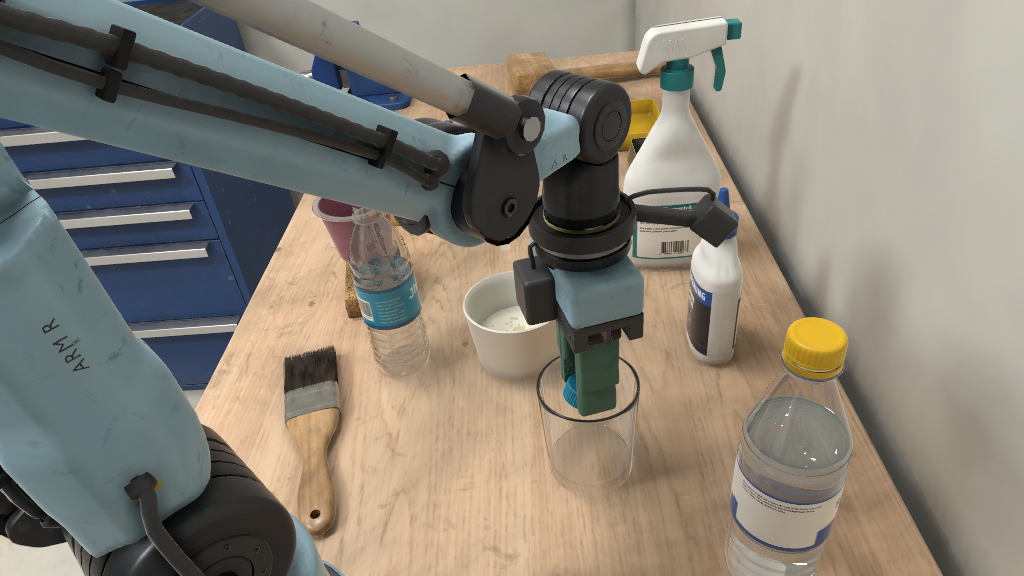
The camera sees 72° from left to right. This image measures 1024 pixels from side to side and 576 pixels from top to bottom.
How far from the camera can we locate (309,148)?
0.271 meters

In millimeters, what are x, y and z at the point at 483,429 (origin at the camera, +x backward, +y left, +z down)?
(-638, 26, 128)

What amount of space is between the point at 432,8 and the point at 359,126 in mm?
1736

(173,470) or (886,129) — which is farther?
(886,129)

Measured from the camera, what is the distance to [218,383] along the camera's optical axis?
0.723 m

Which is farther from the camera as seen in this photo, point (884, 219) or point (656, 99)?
point (656, 99)

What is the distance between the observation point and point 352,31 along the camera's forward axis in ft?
0.754

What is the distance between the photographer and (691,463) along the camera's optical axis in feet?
1.923

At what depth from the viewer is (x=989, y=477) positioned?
0.453m

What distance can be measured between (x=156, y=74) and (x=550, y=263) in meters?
0.270

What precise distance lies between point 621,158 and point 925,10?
0.574m

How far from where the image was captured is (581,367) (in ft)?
1.609

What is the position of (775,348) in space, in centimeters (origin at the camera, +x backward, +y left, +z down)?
(-68.8, -25.8, 5.9)

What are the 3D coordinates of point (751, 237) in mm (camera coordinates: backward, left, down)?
(-848, -289, -61)

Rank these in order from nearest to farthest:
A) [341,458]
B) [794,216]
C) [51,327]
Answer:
[51,327], [341,458], [794,216]

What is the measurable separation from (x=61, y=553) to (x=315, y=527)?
4.784ft

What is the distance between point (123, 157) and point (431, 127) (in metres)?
1.555

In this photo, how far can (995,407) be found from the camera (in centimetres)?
44.2

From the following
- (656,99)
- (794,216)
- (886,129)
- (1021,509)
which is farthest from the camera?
(656,99)

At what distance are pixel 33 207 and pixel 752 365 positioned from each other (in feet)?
1.956

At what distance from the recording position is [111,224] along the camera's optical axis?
1674mm

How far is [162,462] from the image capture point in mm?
268

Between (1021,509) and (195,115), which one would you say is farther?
(1021,509)
